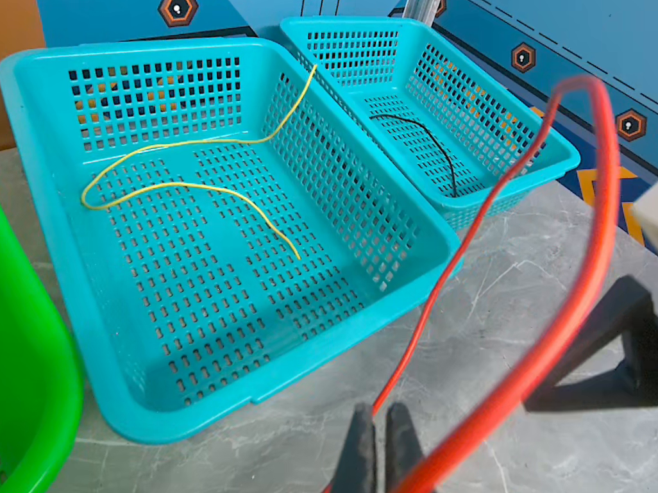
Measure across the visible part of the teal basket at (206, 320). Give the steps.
Physical span ~ 25.6 cm
Edges: (52, 261), (383, 156)
Span in pixels = sqrt((383 - 52)**2 + (261 - 156)**2) = 347 px
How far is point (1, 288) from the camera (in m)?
0.247
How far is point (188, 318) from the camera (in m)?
0.353
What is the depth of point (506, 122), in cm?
60.3
